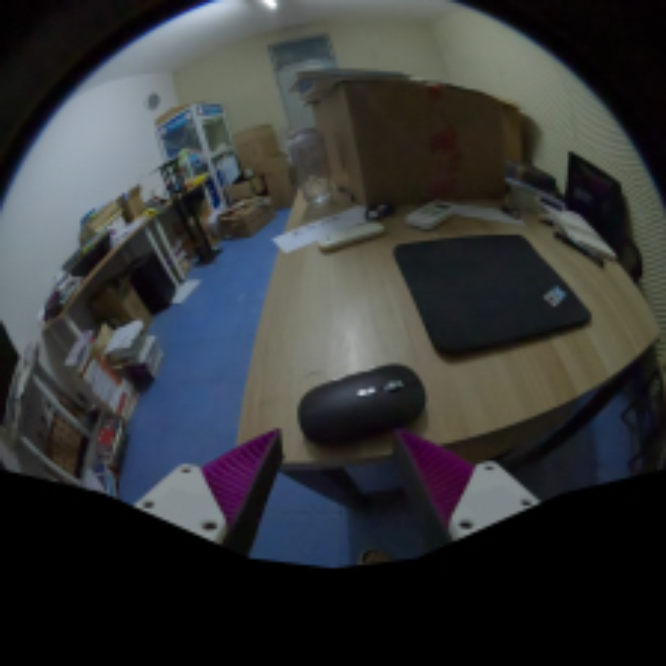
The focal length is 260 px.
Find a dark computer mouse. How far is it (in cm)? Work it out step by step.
Position in the image: (376, 399)
Edges: (300, 423), (423, 387)
Size in the image = √((423 - 300)² + (423 - 387)²) = 128 px
True size ≈ 10.1 cm
Distance = focal length × true size / size in the image = 260 × 10.1 / 128 = 20.5 cm
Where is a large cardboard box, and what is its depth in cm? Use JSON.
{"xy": [393, 141], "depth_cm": 40.8}
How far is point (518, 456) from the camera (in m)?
0.694
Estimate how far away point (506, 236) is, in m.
0.357
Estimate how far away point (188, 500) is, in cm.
7.1
